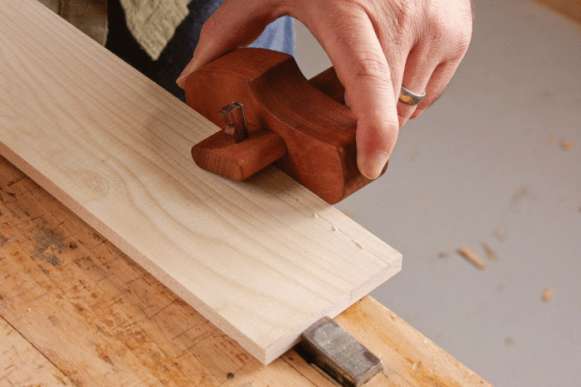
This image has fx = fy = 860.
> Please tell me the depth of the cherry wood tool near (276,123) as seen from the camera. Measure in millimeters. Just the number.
491
